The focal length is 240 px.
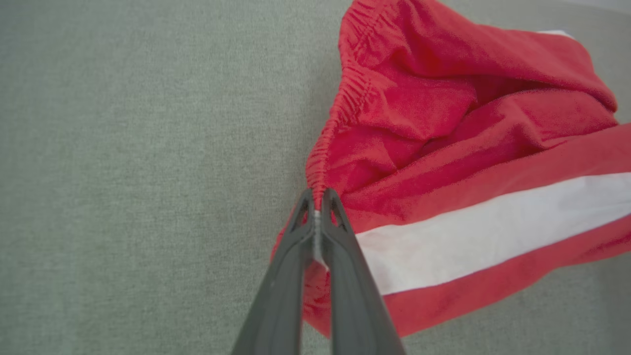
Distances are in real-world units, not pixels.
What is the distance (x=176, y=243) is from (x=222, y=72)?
11.5 centimetres

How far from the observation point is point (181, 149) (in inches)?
5.70

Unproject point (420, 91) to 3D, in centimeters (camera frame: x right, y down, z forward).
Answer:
(6.5, -4.8, 14.2)

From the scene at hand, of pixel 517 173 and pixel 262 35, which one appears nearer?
pixel 517 173

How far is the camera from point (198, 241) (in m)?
0.13

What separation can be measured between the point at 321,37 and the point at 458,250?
175 millimetres

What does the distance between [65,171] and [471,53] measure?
9.55 inches

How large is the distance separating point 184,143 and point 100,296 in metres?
0.09

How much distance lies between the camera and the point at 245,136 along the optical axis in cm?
15.1

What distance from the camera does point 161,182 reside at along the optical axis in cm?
13.7

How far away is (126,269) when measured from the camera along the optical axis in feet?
0.40

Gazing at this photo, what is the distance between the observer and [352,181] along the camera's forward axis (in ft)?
0.43

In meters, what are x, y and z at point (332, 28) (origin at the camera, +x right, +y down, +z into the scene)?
(0.016, -0.116, 0.192)

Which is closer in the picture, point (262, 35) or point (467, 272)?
point (467, 272)

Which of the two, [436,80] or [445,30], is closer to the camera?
[445,30]

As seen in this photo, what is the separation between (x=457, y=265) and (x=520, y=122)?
84mm

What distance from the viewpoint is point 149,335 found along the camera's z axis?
0.383 feet

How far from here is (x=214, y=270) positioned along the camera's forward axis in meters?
0.13

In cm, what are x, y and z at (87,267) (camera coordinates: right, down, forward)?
(-11.9, 5.1, 12.2)

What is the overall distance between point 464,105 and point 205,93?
165mm

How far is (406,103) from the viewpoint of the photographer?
0.454ft
